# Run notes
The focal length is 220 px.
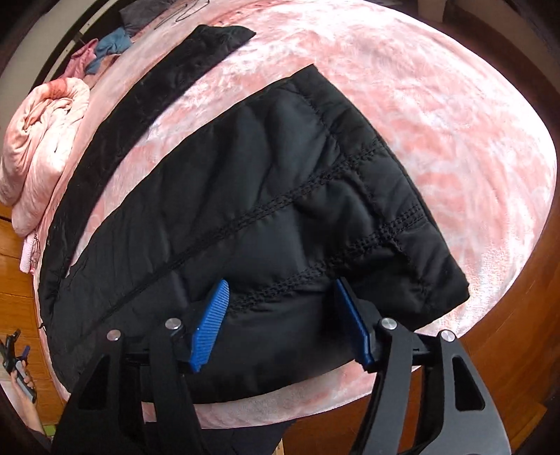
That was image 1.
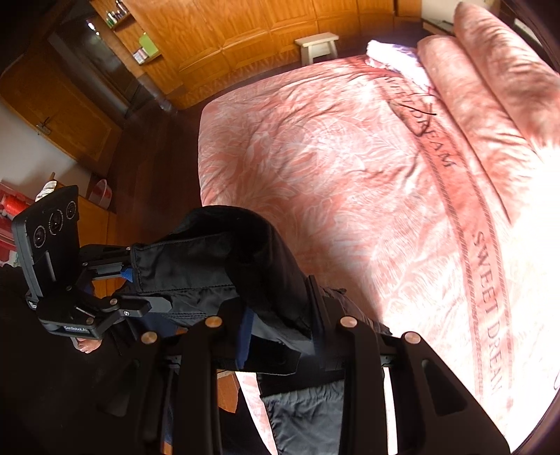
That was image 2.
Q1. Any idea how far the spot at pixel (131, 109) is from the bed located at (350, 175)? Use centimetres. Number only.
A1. 300.8

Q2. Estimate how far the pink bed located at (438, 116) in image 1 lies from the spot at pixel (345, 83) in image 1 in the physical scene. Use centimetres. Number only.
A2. 8.2

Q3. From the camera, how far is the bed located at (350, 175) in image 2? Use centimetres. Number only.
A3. 42.7

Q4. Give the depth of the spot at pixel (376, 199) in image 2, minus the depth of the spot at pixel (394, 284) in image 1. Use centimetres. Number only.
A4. 29.5

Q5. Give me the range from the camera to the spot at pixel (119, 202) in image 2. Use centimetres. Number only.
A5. 136.2

